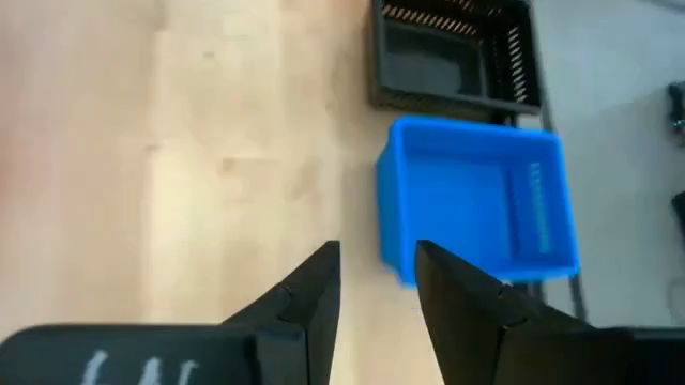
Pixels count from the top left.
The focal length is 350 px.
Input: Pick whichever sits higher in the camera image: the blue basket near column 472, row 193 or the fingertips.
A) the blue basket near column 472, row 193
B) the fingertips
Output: A
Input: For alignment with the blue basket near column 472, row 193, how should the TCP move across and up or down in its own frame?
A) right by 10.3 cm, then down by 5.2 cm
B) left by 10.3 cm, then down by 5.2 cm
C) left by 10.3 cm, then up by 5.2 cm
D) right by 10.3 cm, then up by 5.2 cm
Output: A
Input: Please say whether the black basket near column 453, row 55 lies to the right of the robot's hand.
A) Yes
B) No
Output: A
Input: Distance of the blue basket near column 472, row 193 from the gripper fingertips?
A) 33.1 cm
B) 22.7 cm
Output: B
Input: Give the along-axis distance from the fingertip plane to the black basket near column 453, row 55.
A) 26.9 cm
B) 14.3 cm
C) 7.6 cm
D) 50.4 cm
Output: A
